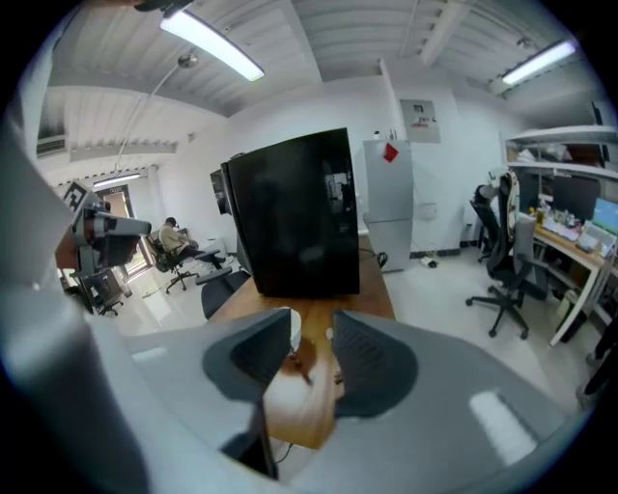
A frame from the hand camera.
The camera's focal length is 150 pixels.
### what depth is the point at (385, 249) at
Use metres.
The depth is 1.57 m.

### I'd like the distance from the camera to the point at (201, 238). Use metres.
I'd say 2.98 m.

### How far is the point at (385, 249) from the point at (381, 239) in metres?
I'd say 0.14 m.

